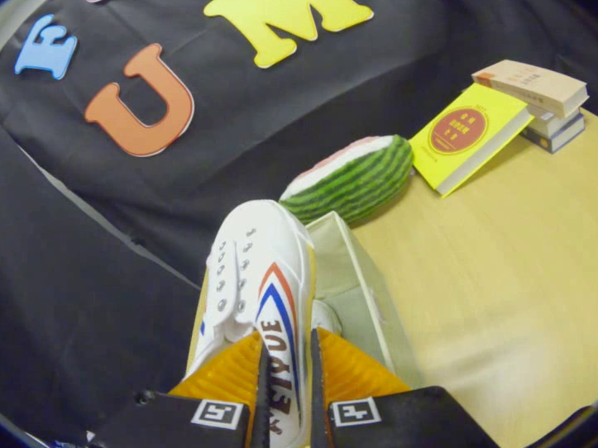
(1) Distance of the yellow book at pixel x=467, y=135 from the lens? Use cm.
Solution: It's about 38.6 cm away.
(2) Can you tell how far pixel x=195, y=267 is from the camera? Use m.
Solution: That's 0.977 m.
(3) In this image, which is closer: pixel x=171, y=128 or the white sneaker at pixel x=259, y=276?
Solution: The white sneaker at pixel x=259, y=276 is closer to the camera.
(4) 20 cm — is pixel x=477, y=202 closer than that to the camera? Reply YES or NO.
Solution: NO.
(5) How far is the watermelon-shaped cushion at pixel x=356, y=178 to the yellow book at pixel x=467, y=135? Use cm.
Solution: Estimated: 24.0 cm.
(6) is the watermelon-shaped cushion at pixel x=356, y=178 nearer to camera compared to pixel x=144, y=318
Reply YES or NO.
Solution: YES.
